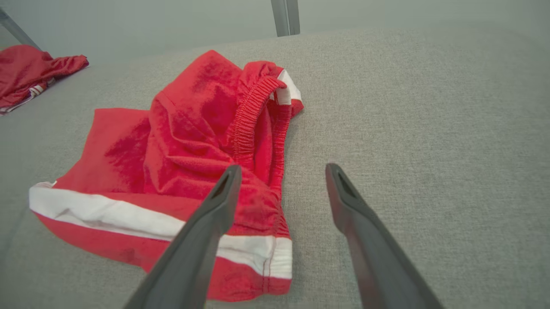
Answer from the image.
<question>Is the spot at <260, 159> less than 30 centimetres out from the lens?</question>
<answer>yes</answer>
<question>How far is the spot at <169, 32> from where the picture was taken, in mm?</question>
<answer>692</answer>
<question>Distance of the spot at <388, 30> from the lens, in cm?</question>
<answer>33.9</answer>
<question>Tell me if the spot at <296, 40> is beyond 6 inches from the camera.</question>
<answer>yes</answer>
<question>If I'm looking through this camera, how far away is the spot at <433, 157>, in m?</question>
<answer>0.185</answer>
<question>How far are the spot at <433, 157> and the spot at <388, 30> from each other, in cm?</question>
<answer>26.0</answer>
